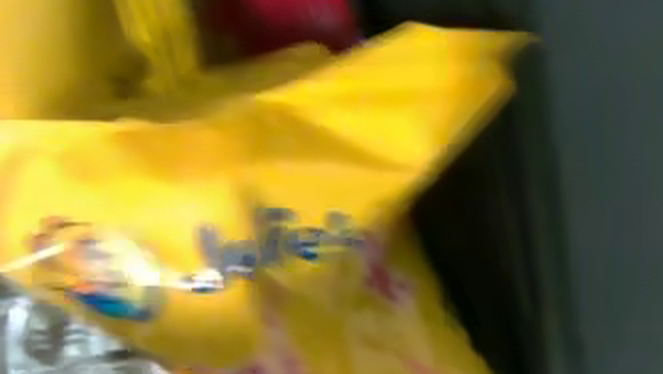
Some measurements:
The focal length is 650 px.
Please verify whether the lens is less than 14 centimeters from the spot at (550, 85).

yep

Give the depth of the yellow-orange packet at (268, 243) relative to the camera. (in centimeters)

7.8

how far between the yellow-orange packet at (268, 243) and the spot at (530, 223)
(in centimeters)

4.0

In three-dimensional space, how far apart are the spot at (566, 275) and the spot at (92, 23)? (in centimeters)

7.5

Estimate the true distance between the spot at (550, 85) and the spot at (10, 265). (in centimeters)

6.5

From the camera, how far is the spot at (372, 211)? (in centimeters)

7.9

